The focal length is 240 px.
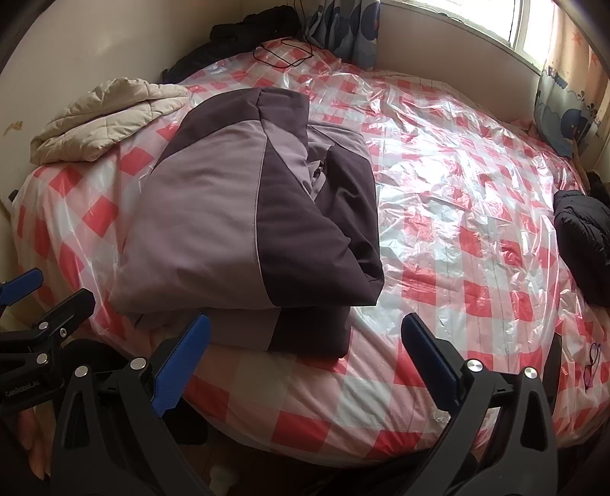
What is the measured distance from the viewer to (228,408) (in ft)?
0.668

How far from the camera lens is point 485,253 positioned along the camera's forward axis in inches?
12.85

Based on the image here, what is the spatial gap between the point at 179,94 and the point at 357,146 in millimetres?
432

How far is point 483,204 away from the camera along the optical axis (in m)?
0.394

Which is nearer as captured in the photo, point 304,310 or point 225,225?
point 225,225

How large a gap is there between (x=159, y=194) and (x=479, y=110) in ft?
3.890

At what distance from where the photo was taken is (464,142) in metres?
0.550

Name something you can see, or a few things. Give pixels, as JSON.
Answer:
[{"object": "black padded jacket", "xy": [583, 244]}]

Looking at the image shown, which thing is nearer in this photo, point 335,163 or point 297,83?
point 335,163

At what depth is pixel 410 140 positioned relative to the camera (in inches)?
20.70

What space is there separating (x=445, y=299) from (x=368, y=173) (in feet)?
0.663

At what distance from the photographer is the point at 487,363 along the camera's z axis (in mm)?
221

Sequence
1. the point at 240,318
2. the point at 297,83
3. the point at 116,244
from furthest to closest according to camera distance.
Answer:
the point at 297,83 → the point at 116,244 → the point at 240,318

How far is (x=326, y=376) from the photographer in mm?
220

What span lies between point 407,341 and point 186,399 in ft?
0.839

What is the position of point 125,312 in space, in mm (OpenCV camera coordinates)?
(-180, 64, 182)

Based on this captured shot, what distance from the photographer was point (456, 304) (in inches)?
10.87

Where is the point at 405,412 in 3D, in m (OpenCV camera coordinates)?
(0.112, 0.179, 0.193)
